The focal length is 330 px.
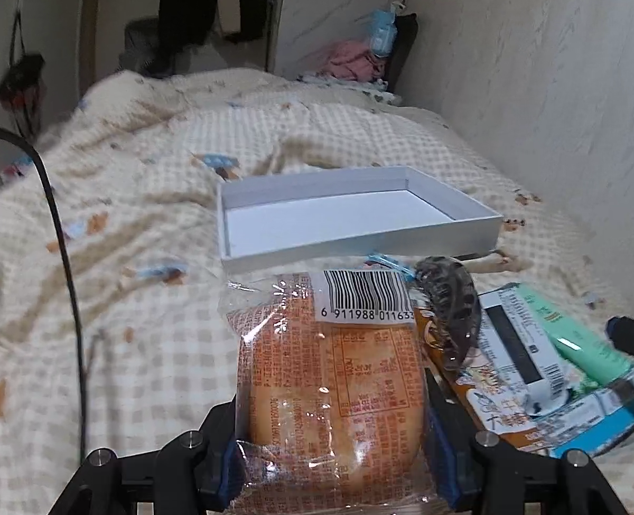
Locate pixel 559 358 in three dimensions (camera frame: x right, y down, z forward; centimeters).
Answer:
(14.3, 5.6, 14.5)

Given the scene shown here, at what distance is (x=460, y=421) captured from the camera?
0.077 metres

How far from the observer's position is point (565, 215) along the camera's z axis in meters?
0.609

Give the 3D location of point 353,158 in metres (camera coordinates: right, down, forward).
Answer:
(0.051, -0.143, 0.451)

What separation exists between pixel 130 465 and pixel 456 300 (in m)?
0.184

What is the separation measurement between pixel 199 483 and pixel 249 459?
0.018 metres

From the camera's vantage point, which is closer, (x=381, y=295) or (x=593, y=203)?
(x=381, y=295)

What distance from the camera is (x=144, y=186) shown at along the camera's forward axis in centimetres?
34.9

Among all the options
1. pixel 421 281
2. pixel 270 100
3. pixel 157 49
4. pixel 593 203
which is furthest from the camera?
pixel 157 49

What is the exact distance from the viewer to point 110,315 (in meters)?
0.191

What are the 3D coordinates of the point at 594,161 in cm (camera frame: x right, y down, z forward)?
(65.5, -26.0, 54.2)

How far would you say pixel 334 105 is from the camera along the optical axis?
557mm

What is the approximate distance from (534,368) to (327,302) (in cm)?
13.7

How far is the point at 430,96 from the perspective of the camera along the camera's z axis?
130.6cm

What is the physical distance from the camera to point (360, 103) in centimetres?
100.4

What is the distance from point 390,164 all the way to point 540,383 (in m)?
0.401

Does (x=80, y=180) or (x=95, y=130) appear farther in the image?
(x=95, y=130)

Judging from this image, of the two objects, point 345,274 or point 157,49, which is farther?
point 157,49

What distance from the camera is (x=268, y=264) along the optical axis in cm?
23.5

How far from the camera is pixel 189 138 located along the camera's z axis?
44.4cm

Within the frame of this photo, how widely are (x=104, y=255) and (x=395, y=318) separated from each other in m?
0.280

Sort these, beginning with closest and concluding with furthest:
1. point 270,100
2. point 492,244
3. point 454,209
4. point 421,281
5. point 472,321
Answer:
point 472,321 < point 421,281 < point 492,244 < point 454,209 < point 270,100

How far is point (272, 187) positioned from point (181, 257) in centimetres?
17.6
